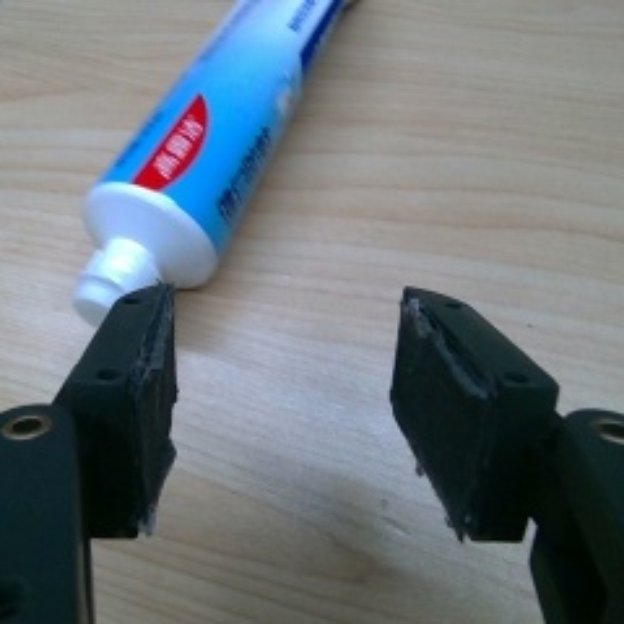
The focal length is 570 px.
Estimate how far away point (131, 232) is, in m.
0.135
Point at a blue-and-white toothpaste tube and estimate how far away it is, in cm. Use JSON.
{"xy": [167, 201], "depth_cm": 13.1}
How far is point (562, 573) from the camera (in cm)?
6.6
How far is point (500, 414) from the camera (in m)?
0.071
